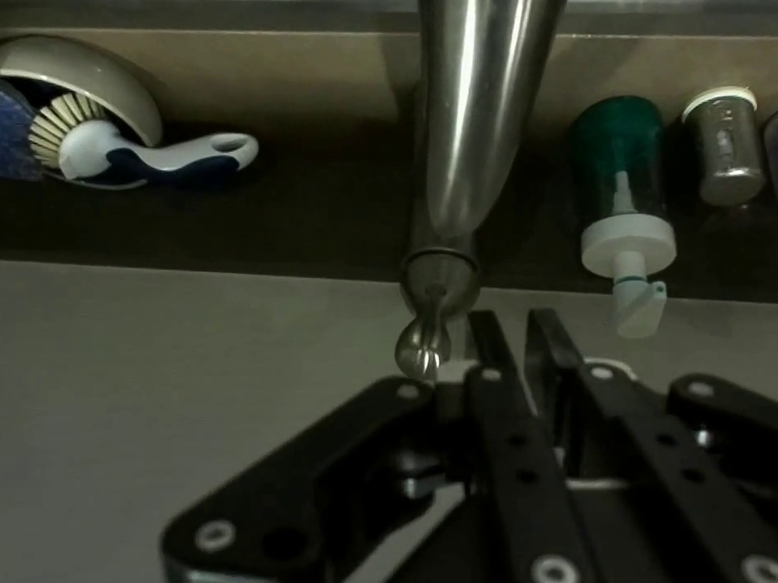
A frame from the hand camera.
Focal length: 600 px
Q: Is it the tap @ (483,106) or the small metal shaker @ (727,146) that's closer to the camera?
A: The tap.
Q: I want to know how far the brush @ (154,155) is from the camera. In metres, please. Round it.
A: Approx. 0.44 m.
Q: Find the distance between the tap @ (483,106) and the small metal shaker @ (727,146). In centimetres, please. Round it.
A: Approx. 28 cm.
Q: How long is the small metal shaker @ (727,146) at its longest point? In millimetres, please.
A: Approx. 81 mm.
